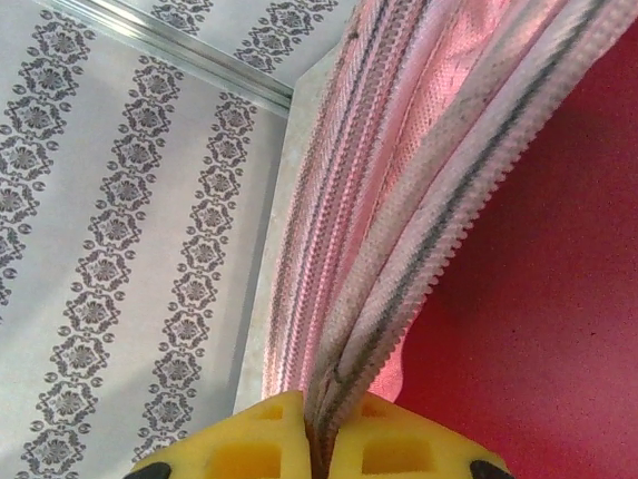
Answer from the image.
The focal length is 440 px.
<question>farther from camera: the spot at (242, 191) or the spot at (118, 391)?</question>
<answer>the spot at (242, 191)</answer>
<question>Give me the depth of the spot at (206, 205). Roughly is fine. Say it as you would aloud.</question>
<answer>twenty-seven inches</answer>
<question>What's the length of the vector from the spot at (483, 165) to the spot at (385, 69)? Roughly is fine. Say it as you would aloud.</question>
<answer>one inch</answer>
